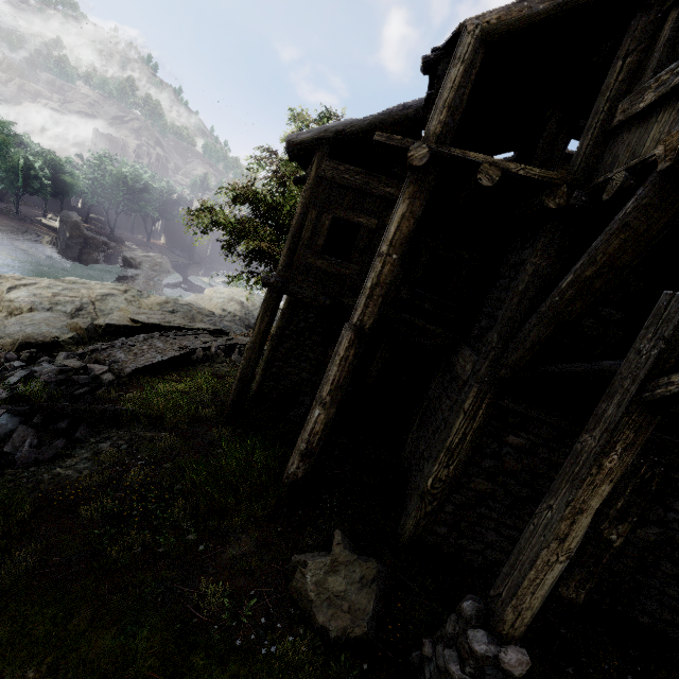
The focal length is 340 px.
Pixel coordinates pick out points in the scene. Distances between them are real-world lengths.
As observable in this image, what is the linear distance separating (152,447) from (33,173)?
51.4m

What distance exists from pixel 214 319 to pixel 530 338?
2097 centimetres

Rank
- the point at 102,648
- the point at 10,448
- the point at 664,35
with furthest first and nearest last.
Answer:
1. the point at 10,448
2. the point at 664,35
3. the point at 102,648

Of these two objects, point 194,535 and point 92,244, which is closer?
point 194,535

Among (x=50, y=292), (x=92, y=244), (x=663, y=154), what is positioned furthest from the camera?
(x=92, y=244)

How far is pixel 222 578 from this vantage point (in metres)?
4.64

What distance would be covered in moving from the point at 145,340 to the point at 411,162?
43.1ft

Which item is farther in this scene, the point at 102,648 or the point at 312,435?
the point at 312,435

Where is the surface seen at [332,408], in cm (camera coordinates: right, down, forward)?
(-12, 123, 600)

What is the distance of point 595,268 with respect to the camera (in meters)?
3.50

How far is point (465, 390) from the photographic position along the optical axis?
5.47 meters

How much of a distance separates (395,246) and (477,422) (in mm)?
3027

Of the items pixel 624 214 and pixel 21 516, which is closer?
pixel 624 214

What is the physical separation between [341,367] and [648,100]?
16.3 ft

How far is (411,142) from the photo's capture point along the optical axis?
4.93m

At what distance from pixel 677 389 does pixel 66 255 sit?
161ft

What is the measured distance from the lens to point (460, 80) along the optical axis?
475cm

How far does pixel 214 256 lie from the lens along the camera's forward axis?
77.1m

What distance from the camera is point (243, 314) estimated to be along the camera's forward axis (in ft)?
87.0

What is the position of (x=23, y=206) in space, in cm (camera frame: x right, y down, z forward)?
(-4648, -1961, 5000)

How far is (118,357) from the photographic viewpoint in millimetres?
12203

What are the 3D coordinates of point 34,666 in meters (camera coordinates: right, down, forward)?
(-2.87, 3.08, 3.19)

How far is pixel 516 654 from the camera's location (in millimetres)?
3303
